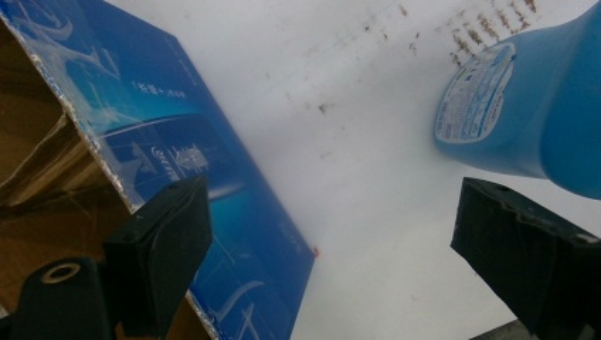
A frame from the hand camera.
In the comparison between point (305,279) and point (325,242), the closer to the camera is point (305,279).
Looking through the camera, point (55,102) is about 247 millimeters away.
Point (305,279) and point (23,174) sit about 190 millimeters from each other.
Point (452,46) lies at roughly 252 millimeters from the camera.
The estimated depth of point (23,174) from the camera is 151 millimeters.
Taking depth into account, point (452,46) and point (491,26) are 32 millimeters apart.
